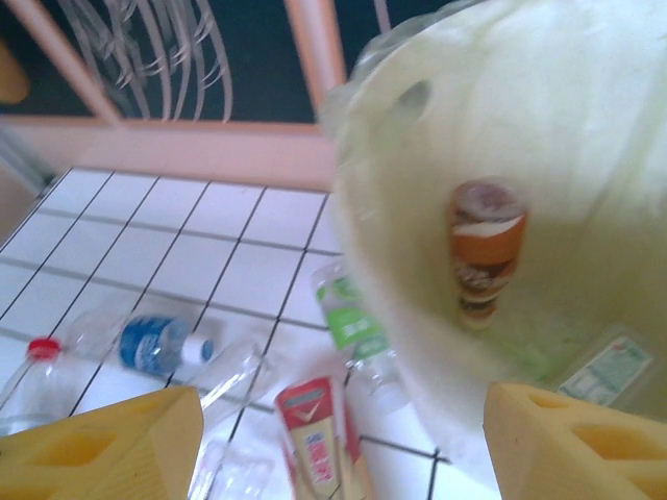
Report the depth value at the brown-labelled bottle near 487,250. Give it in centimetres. 32.3 centimetres
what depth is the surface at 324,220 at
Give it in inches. 22.0 inches
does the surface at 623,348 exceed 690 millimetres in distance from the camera no
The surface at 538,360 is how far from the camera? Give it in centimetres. 39.8 centimetres
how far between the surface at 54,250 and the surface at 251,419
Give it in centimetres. 43.6 centimetres
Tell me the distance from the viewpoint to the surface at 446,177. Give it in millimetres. 313 millimetres
